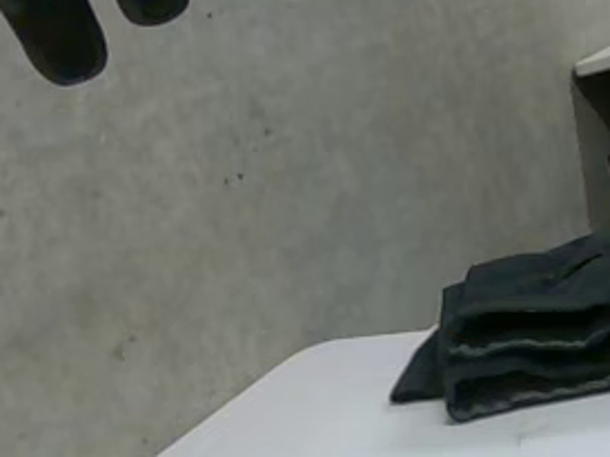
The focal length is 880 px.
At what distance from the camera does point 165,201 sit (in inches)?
35.80

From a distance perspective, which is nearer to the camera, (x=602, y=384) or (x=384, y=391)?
(x=602, y=384)

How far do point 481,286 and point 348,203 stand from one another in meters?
0.369

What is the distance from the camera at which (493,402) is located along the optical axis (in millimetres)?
647

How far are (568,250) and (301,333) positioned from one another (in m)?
0.375

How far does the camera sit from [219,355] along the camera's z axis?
3.044 feet

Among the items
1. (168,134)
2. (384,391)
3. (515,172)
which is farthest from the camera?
(515,172)

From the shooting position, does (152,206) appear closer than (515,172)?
Yes

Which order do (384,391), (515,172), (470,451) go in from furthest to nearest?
(515,172) > (384,391) > (470,451)

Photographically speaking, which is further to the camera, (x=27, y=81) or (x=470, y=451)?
(x=27, y=81)

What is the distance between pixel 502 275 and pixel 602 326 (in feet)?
0.605

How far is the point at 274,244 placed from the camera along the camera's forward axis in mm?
1017

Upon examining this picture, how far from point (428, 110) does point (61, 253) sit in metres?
0.669

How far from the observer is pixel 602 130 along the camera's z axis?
5.953 ft

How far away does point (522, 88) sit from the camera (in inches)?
61.09

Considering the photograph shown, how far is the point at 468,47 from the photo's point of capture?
1422 millimetres

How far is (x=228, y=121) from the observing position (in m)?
0.992

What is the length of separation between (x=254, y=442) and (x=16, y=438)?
0.648ft

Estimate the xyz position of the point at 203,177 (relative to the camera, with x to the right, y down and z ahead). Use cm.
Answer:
(-10.5, -5.3, 95.0)

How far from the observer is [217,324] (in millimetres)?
935

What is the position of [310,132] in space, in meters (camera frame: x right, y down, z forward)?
(0.009, -0.117, 1.094)

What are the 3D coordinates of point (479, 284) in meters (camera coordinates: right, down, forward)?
(0.161, 0.052, 0.793)

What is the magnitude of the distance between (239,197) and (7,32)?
293mm
